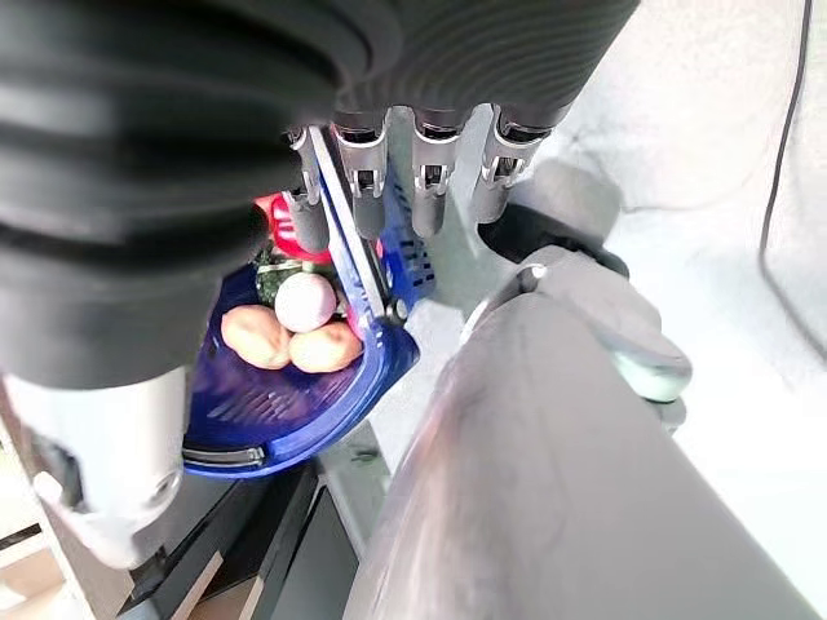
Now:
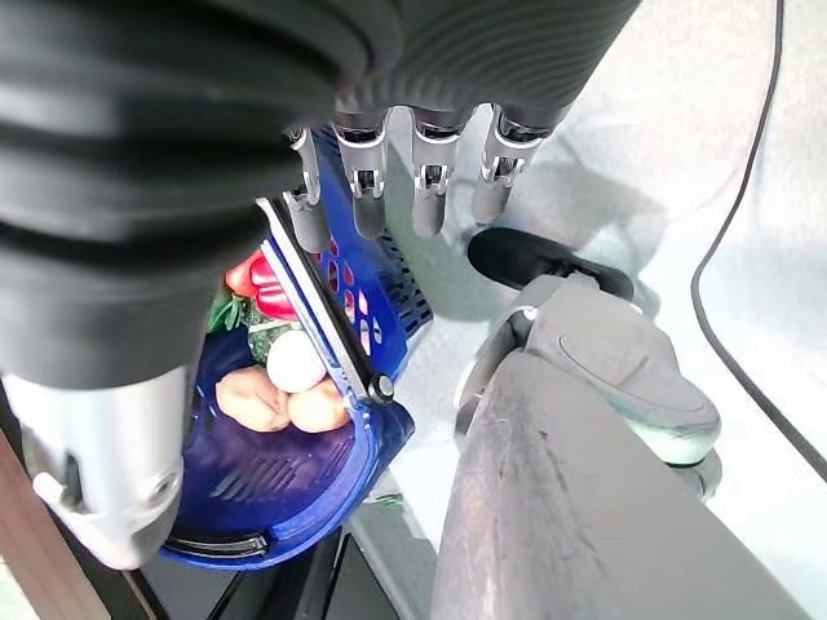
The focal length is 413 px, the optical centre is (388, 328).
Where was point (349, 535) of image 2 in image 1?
[325, 487]
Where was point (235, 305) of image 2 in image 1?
hidden
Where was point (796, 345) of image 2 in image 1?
[773, 346]
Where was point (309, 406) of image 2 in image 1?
[310, 347]
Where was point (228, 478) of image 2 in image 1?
[224, 404]
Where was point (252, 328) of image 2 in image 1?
[262, 268]
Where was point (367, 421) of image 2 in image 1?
[380, 340]
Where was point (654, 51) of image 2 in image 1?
[682, 46]
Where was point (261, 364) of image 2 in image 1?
[267, 304]
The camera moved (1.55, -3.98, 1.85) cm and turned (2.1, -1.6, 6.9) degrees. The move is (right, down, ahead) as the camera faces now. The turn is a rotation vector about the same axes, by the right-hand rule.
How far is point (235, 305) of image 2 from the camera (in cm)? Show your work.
Match in image 1: hidden, so can't triangulate
Depth by eye ≈ 49.4 cm
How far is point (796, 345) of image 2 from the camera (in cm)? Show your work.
Match in image 1: (773, 346)
Lens distortion: small
With the camera's turn undone = (773, 346) rotated by (-2.1, 1.6, -6.9) degrees = (795, 313)
Shift in y = 313 − 345 = -32 px
Pixels from centre = 313 − 328 = -15 px
Depth = (focal length × move down − pixels from centre × move ahead) ÷ shift = (413 × (-3.98) − (-15) × 1.85) ÷ (-32) = (-1643.74 − (-27.75)) ÷ (-32) = -1615.99 ÷ (-32) = 50.5 cm
